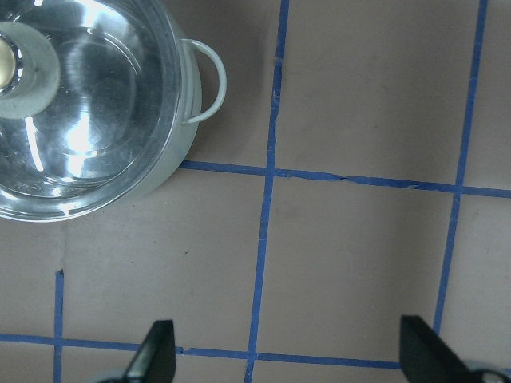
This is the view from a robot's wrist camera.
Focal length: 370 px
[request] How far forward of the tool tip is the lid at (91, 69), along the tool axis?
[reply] Something like 25.2 centimeters.
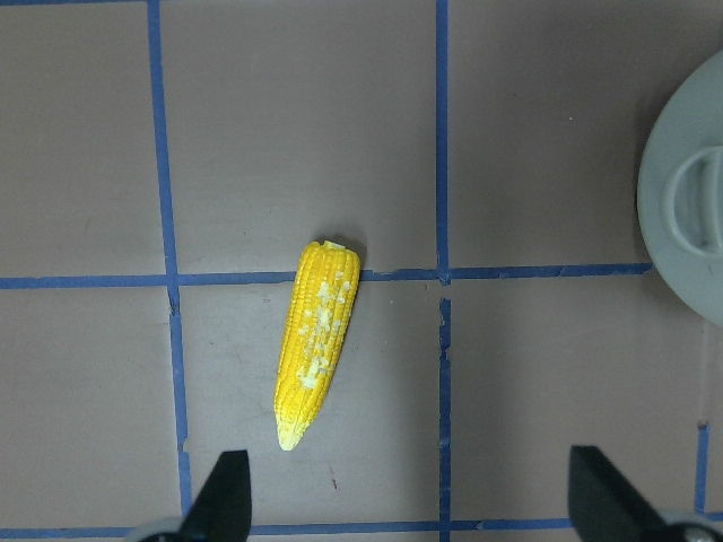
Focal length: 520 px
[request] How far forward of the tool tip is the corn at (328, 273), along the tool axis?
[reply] Something like 25.8 centimeters.
